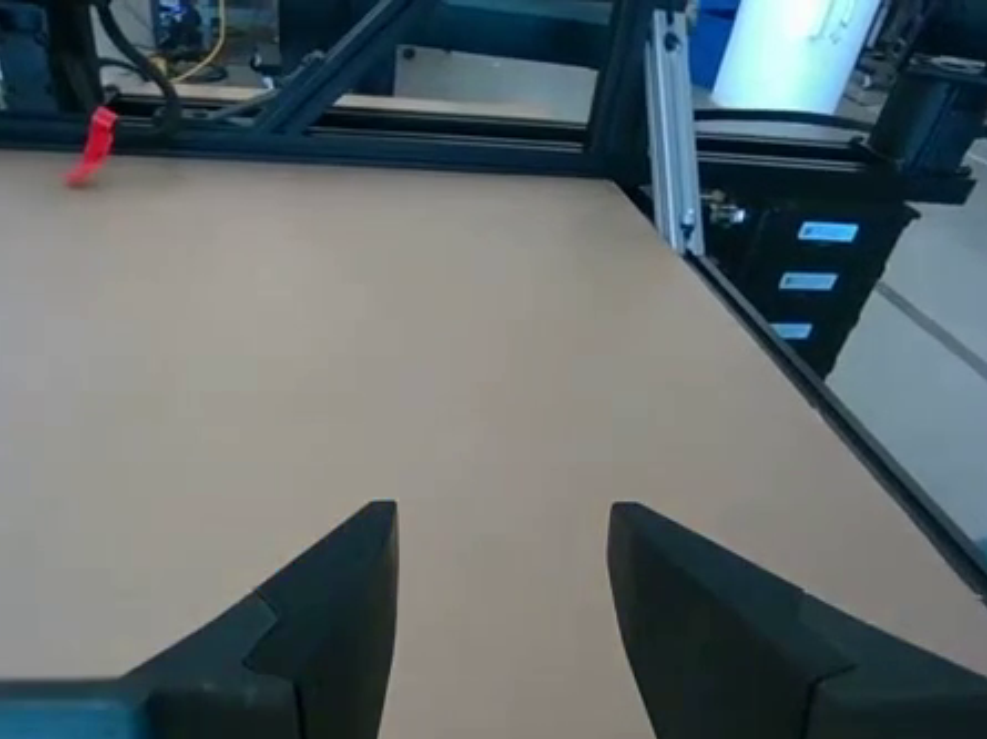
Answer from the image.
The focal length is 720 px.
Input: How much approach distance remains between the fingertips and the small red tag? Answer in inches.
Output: 13.5
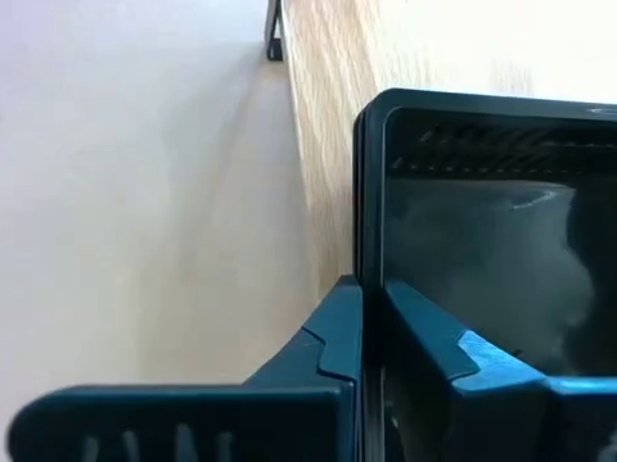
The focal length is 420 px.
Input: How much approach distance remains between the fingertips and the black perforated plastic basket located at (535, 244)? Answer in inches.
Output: 2.4
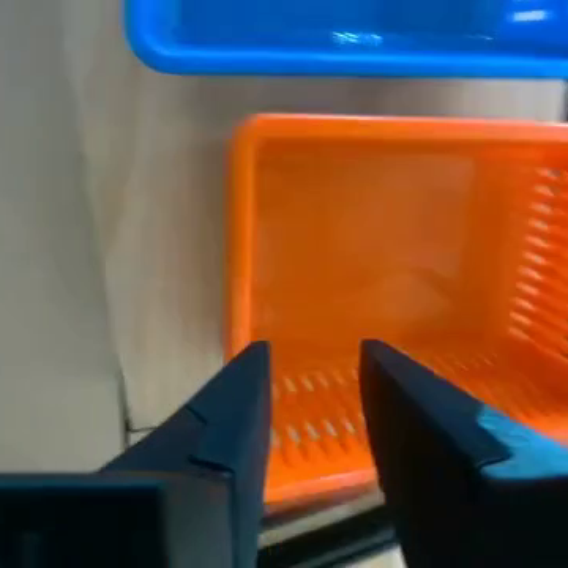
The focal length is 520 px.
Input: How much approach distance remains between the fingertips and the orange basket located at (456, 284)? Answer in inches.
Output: 6.0
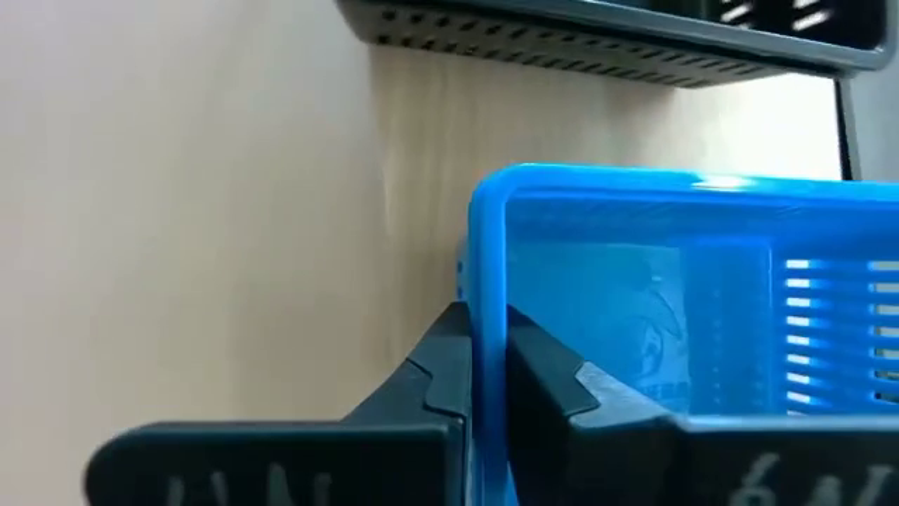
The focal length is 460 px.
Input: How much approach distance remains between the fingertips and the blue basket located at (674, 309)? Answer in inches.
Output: 2.5
